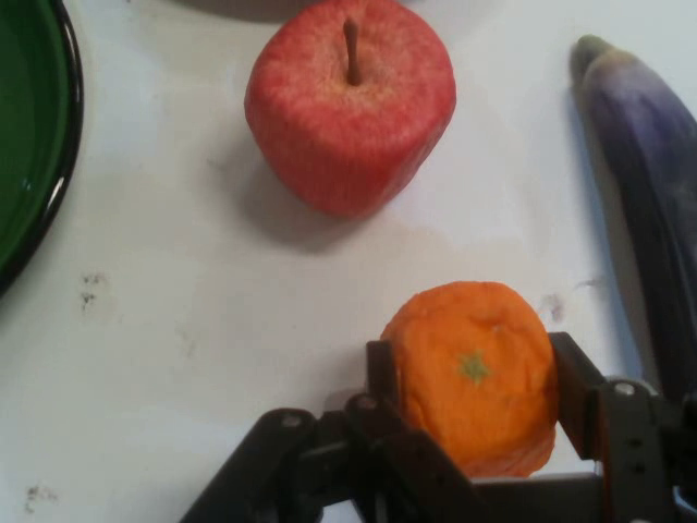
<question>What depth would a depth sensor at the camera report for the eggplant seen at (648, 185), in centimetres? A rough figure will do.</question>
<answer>25 centimetres</answer>
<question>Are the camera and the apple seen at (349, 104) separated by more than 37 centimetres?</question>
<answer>No</answer>
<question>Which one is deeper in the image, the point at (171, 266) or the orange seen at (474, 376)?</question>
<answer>The point at (171, 266)</answer>
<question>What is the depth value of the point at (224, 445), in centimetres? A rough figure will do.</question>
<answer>24 centimetres</answer>
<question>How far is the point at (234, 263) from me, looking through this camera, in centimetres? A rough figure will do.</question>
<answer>26 centimetres</answer>
